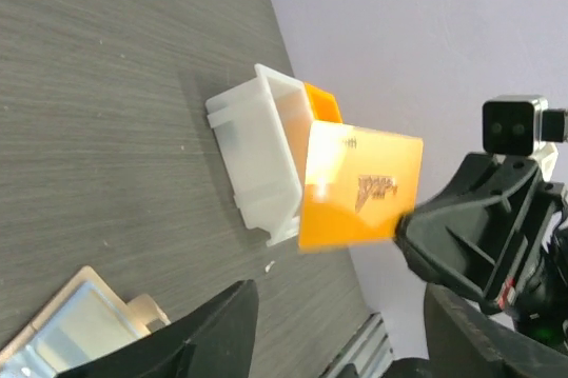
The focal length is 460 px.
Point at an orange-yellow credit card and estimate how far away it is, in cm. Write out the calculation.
Pixel: (364, 162)
Edges: (354, 243), (367, 130)
Size in the image = √((367 - 354)² + (243 - 130)²) = 114 px
True size ≈ 5.5 cm
Distance = focal length × true size / size in the image = 460 × 5.5 / 114 = 22.2 cm
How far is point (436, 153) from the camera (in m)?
0.769
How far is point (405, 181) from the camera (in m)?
0.242
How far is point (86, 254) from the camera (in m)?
0.305
